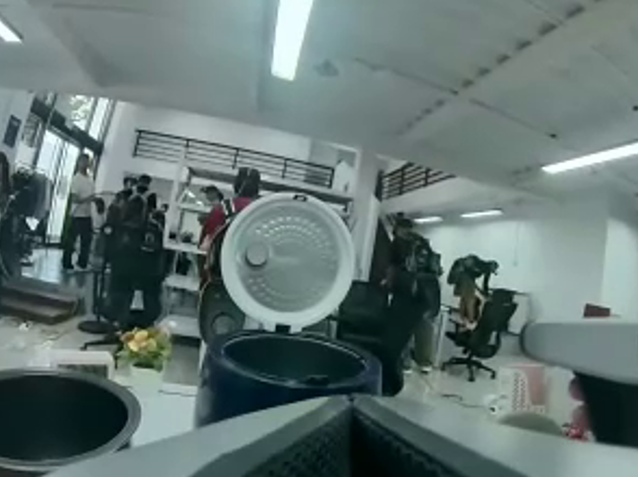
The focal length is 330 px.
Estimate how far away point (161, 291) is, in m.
2.59
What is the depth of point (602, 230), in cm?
437.6
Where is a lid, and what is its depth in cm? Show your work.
Pixel: (289, 248)
Edge pixels: (222, 261), (352, 261)
Size in the image = 352 - 222 = 130 px
Physical size ≈ 26.6 cm
Distance from the camera = focal length × physical size / size in the image = 330 × 26.6 / 130 = 67.5 cm
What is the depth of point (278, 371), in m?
0.58
